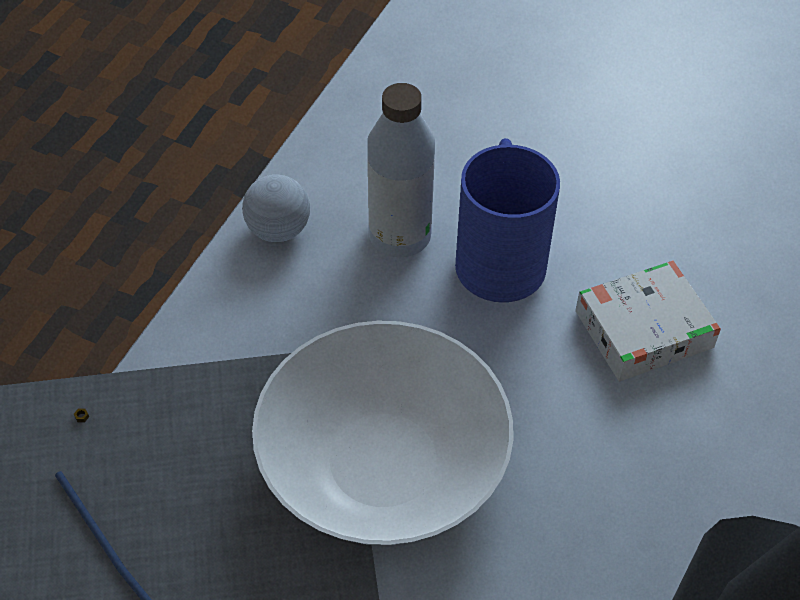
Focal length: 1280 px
Measured point to point, the spot at <327, 202> and the mug near <500, 240> are 19.4 cm apart.
The straight-line distance between the spot at <439, 366> and the ball near <276, 208> is 19.5 cm.
The estimated depth of the bowl near <382, 432> from the camera is 97.0 cm.
The distance from the camera to the spot at <327, 202> is 111.8 cm.
The ball near <276, 208> has a depth from the camera of 104.7 cm.
The bottle near <400, 174> appears at a camera distance of 99.9 cm.
In this image, the depth of the mug near <500, 240> is roughly 99.1 cm.
The distance from the camera to the spot at <439, 366> comes out to 97.5 cm.
